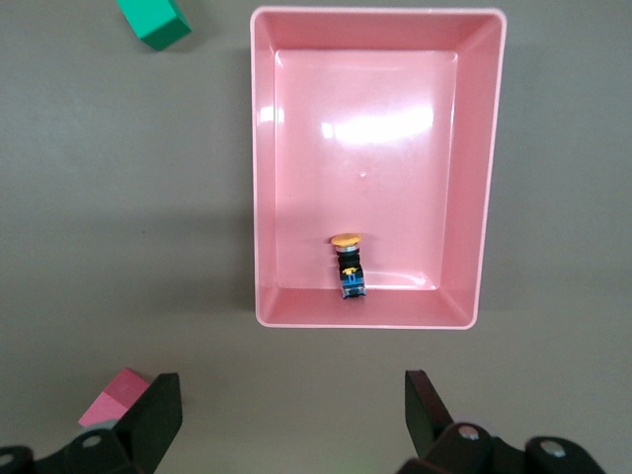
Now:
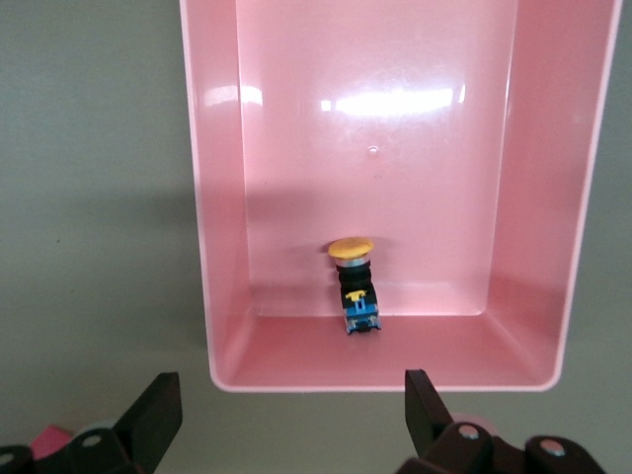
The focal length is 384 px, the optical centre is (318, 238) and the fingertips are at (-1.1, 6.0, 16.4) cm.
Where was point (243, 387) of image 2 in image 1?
[275, 324]
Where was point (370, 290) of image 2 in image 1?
[359, 268]
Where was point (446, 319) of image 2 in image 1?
[412, 291]
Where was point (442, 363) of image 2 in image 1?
[405, 315]
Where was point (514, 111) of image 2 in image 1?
[455, 149]
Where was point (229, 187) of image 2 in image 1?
[268, 198]
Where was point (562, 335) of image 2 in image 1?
[476, 291]
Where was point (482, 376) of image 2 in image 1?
[430, 321]
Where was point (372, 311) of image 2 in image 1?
[360, 282]
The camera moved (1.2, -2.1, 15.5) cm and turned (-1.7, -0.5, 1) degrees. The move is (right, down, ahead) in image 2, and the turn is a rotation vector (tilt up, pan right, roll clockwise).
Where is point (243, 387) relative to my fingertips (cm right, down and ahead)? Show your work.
Match in image 1: (275, 324)
Lens distortion: small
With the camera's turn undone = (275, 324) rotated by (1.7, 0.5, -1) degrees = (280, 313)
Shift in y = 313 − 387 = -74 px
Pixels from centre = 313 − 238 = 75 px
Depth = (focal length × move down − pixels from centre × move ahead) ÷ shift = (384 × (-2.1) − 75 × 15.5) ÷ (-74) = (-806.4 − 1162.5) ÷ (-74) = -1968.9 ÷ (-74) = 26.6 cm
Right of the camera = (x − centre x) × depth ÷ focal length = (243 − 318) × 26.6 ÷ 384 = -5.2 cm
Down from the camera = (y − centre y) × depth ÷ focal length = (387 − 238) × 26.6 ÷ 384 = 10.3 cm
Offset = (right, down, depth) − fingertips = (-5.2, 10.3, 26.6) − (-1.1, 6.0, 16.4) = (-4.1, 4.3, 10.2) cm
Between the fingers? no
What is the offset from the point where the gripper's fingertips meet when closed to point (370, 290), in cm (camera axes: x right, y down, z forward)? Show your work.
Match in image 1: (359, 268)
Lens distortion: small
With the camera's turn undone = (359, 268) rotated by (1.7, 0.5, -1) degrees = (363, 256)
Shift in y = 256 − 290 = -34 px
Pixels from centre = 256 − 238 = 18 px
Depth = (focal length × move down − pixels from centre × move ahead) ÷ shift = (384 × (-2.1) − 18 × 15.5) ÷ (-34) = (-806.4 − 279) ÷ (-34) = -1085.4 ÷ (-34) = 31.9 cm
Right of the camera = (x − centre x) × depth ÷ focal length = (370 − 318) × 31.9 ÷ 384 = 4.3 cm
Down from the camera = (y − centre y) × depth ÷ focal length = (290 − 238) × 31.9 ÷ 384 = 4.3 cm
Offset = (right, down, depth) − fingertips = (4.3, 4.3, 31.9) − (-1.1, 6.0, 16.4) = (5.4, -1.7, 15.5) cm
Between the fingers? no
